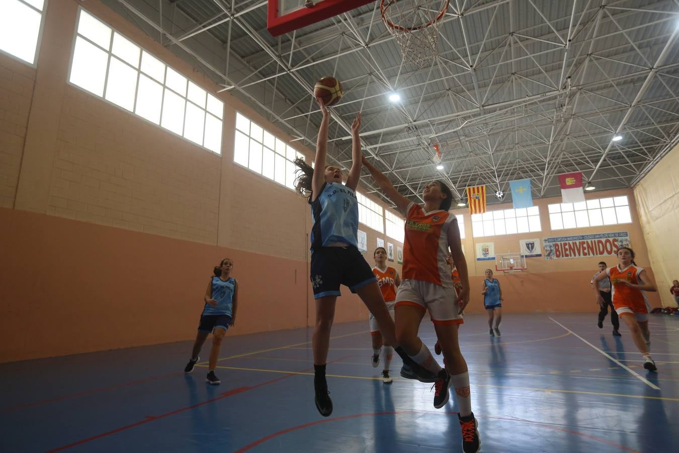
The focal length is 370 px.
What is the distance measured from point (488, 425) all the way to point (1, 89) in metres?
9.67

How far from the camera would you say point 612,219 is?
2414cm

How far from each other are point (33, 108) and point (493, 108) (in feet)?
52.9

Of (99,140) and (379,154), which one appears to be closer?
(99,140)

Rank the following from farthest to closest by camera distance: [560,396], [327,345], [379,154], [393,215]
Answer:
1. [393,215]
2. [379,154]
3. [560,396]
4. [327,345]

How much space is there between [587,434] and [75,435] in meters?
3.86

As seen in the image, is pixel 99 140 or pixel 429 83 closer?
pixel 99 140

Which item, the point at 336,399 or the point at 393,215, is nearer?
the point at 336,399

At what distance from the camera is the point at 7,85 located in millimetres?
7160

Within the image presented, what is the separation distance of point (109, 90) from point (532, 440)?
10.6 metres

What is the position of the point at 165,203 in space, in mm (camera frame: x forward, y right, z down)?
(10156, -4805, -631)

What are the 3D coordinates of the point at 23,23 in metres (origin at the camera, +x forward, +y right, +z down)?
(7.56, -6.49, -4.16)

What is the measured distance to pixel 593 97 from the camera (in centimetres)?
1647

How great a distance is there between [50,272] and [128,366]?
9.84ft

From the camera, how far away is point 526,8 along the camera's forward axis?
11.7m

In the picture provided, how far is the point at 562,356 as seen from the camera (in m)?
6.21

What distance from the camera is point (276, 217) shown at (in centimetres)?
1458

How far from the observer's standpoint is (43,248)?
729 centimetres

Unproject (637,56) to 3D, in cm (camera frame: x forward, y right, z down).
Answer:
(1415, 1143, -654)

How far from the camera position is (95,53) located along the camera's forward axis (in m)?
8.80

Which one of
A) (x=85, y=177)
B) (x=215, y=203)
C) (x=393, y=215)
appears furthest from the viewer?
(x=393, y=215)

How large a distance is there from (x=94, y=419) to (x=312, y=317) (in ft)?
41.9

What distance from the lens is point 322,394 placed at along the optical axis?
2.54m
